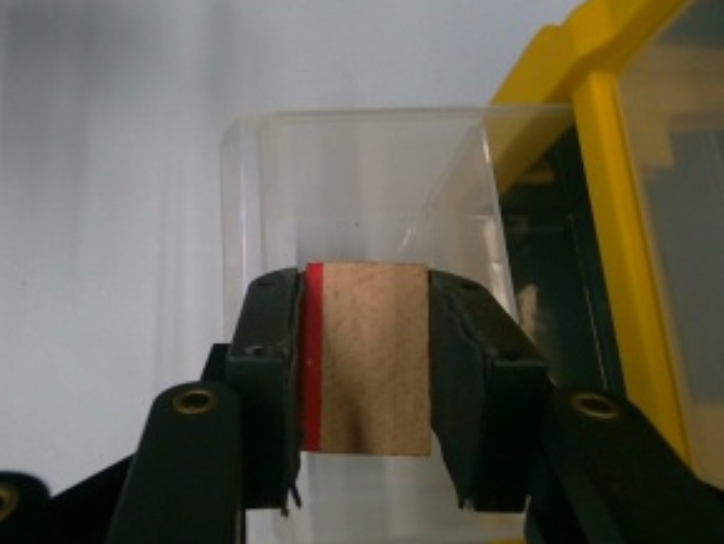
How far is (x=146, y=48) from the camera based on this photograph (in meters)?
0.273

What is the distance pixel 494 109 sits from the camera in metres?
0.168

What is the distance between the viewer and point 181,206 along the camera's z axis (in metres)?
0.252

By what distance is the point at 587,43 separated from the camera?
15.1 centimetres

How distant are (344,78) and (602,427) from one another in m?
0.254

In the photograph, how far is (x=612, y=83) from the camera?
15.4cm

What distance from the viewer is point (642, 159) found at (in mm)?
145

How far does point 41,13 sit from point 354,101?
0.171 m

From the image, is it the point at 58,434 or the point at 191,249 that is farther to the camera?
the point at 191,249

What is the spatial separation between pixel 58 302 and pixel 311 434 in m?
0.198

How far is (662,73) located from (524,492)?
115 millimetres

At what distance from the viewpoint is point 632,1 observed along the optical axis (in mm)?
139

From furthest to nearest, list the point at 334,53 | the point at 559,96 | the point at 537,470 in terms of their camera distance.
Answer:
the point at 334,53, the point at 559,96, the point at 537,470

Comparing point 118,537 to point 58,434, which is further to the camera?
point 58,434

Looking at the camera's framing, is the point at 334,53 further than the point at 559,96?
Yes

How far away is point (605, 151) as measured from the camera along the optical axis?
0.499ft

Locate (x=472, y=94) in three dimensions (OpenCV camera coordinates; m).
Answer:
(0.057, -0.094, 0.295)

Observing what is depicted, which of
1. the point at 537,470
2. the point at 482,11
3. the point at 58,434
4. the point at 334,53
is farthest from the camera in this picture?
the point at 482,11

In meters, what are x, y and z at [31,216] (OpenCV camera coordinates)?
(-0.154, -0.026, 0.239)

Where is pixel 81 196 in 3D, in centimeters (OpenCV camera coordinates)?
(-13.3, -3.6, 24.5)

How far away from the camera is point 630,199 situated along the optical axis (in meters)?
0.148

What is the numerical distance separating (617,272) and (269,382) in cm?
11.2

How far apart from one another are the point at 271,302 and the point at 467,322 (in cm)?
2.9
